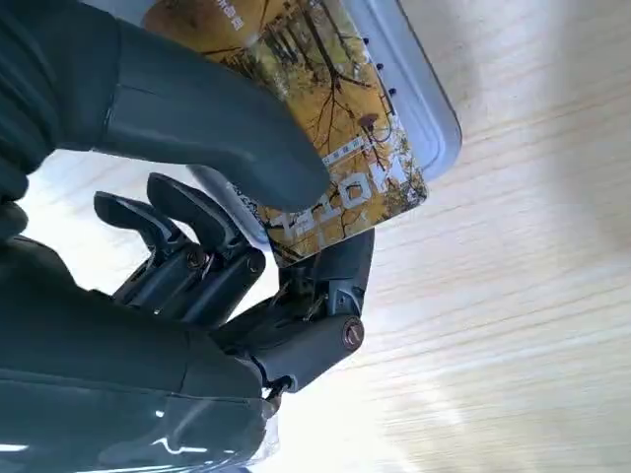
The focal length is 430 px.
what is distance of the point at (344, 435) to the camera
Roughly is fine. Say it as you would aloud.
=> eleven inches
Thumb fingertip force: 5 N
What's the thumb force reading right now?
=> The thumb fingertip force reads 5 N.
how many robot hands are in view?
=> Just one
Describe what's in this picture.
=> A black robotic hand holds a yellow-orange card printed with trees and the word MOTEL, over a grey-blue tray-like object on a pale wood-grain surface.
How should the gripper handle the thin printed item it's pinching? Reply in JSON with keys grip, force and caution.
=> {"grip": "pinch flat between thumb and fingers", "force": "light", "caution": "avoid bending it or letting it slip out"}
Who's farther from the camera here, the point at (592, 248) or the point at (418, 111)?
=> the point at (592, 248)
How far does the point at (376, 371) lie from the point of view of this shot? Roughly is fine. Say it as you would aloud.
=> nine inches
